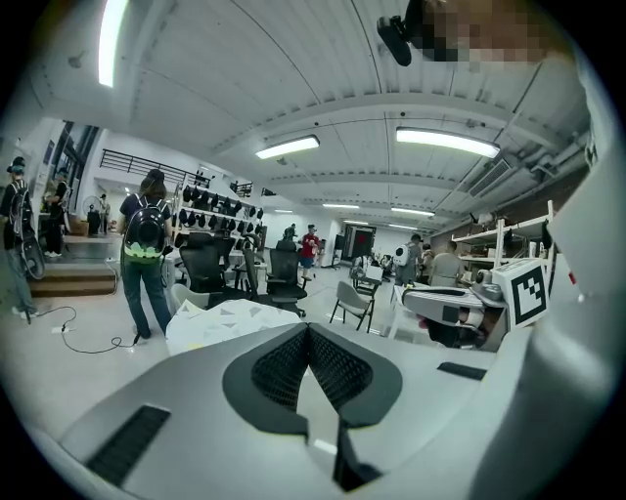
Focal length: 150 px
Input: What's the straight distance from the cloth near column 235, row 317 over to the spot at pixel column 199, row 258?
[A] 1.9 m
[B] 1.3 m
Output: B
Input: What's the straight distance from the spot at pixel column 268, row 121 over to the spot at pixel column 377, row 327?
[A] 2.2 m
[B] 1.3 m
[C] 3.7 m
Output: C
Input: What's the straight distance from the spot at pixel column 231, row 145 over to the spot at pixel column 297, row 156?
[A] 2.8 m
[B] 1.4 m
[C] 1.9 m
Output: B
